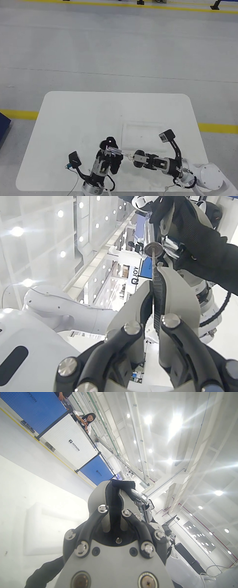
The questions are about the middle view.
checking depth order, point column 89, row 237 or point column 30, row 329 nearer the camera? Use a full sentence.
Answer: From the camera's viewpoint, the closer of point column 89, row 237 and point column 30, row 329 is point column 30, row 329.
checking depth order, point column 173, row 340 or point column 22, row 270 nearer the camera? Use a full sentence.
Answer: From the camera's viewpoint, the closer of point column 173, row 340 and point column 22, row 270 is point column 173, row 340.
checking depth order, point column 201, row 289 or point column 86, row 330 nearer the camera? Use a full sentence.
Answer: From the camera's viewpoint, the closer of point column 201, row 289 and point column 86, row 330 is point column 201, row 289.
